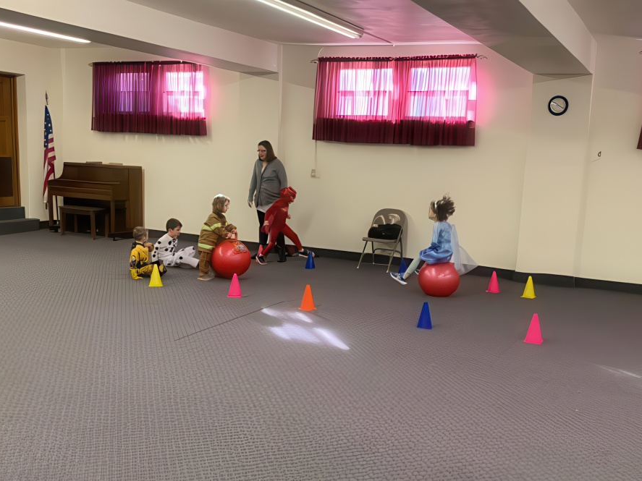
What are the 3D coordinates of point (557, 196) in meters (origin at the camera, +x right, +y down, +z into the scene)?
(2.74, -0.51, 7.05)

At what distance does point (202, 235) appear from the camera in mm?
6663

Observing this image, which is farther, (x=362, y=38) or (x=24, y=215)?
(x=24, y=215)

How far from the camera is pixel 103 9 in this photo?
232 inches

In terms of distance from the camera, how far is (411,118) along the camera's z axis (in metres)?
7.78

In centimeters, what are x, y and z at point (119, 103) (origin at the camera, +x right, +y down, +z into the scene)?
(-316, -216, 955)

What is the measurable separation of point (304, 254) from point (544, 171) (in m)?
3.23

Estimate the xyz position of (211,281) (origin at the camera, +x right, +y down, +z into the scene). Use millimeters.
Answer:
(-1201, 453, 6695)

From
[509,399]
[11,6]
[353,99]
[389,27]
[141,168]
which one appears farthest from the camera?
[141,168]

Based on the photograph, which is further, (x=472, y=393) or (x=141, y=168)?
(x=141, y=168)

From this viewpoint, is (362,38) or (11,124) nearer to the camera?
(362,38)

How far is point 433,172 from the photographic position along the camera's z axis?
7.82 m

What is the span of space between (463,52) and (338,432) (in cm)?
574

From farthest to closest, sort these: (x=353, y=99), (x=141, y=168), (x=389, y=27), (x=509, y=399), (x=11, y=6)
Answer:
(x=141, y=168), (x=353, y=99), (x=389, y=27), (x=11, y=6), (x=509, y=399)

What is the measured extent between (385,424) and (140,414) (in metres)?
1.33

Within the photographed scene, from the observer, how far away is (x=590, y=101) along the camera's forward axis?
6830mm

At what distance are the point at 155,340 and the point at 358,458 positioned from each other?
7.23 feet

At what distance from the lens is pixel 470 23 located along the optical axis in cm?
436

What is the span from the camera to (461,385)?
154 inches

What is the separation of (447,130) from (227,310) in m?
3.78

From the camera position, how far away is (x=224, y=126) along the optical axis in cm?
899

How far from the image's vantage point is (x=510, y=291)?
6825 millimetres

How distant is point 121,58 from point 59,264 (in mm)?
3900
